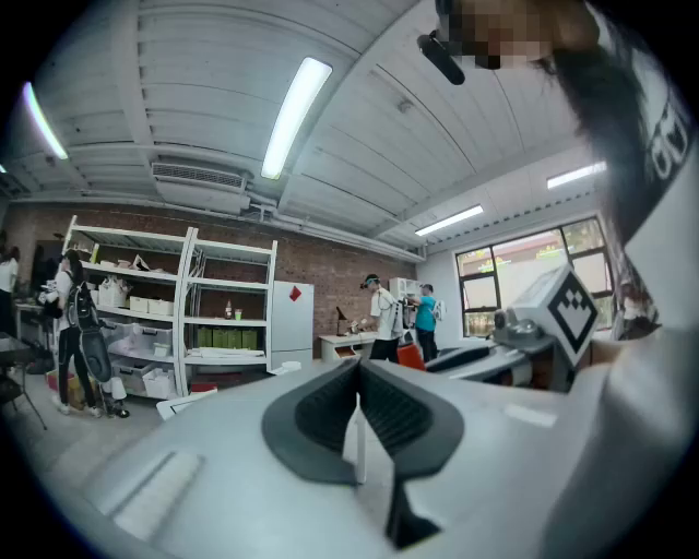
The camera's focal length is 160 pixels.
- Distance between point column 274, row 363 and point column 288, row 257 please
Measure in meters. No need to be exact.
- 1.70 m
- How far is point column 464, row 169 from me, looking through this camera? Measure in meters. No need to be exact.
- 1.78 m
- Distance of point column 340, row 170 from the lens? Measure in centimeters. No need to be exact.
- 197 cm
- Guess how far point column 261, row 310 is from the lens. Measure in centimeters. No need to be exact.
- 229 cm
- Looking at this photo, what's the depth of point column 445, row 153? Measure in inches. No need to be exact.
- 62 in
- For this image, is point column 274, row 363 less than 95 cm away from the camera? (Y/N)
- N
